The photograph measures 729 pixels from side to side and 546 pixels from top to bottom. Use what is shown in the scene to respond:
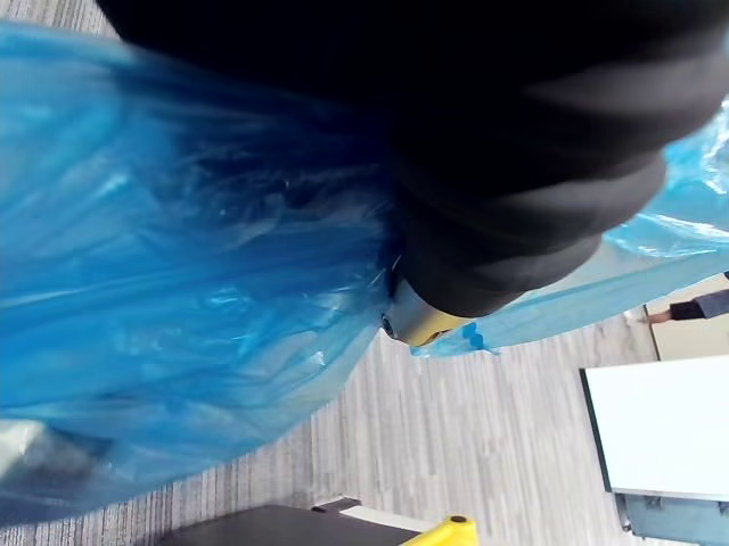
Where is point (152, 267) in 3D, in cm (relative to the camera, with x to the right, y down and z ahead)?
(-7.2, -0.5, 11.2)

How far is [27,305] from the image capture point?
10.7 cm

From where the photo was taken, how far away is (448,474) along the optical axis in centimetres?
111.5

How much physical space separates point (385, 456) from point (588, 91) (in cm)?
104.8

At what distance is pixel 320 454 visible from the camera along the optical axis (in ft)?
2.787

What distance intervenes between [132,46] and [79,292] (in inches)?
2.97

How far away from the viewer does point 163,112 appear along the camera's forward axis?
3.99 inches

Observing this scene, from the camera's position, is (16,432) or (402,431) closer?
(16,432)

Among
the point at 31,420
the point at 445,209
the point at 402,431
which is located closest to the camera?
the point at 445,209

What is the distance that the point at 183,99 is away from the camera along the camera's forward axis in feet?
0.330

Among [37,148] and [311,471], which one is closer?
[37,148]

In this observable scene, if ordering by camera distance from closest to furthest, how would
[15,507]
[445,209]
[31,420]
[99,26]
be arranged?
1. [445,209]
2. [31,420]
3. [15,507]
4. [99,26]

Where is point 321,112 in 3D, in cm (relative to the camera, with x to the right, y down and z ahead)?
(-1.6, -5.3, 10.6)

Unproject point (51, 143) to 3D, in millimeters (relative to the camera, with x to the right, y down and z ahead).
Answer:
(-98, -43, 105)

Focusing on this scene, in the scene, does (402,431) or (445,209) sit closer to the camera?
(445,209)

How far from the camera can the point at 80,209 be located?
0.107 m

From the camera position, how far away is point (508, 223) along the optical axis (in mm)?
86

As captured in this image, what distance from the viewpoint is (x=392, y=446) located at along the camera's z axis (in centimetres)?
99.6

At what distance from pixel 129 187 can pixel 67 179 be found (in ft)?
0.061

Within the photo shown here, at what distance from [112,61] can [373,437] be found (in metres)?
0.991

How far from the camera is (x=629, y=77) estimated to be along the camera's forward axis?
0.197ft

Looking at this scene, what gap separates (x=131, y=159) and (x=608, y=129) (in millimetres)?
127

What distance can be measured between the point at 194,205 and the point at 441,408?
46.48 inches
